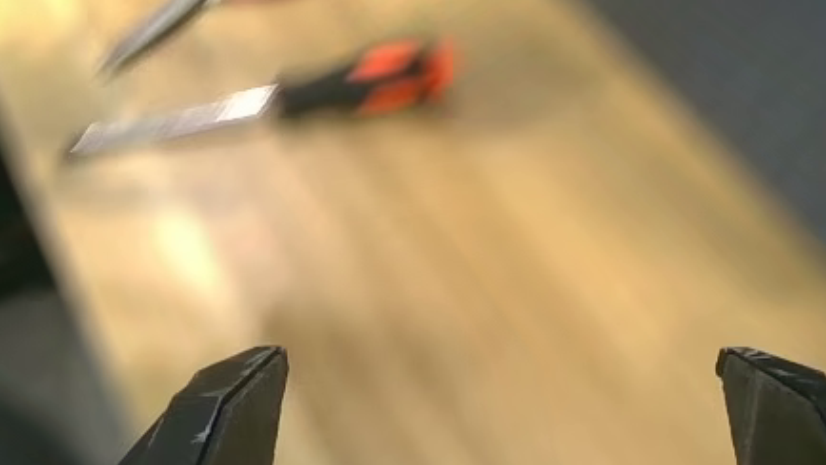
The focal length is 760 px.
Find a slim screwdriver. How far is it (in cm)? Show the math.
Location: (396, 75)
Edge pixels: (74, 156), (452, 61)
Span in pixels = √((452 − 74)² + (156 − 61)²) = 390 px
Actual span ≈ 18.3 cm
Distance from the camera = focal length × actual span ÷ span in pixels = 760 × 18.3 ÷ 390 = 35.7 cm
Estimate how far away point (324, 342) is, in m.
0.294
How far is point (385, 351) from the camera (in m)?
0.295
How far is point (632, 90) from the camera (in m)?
0.384
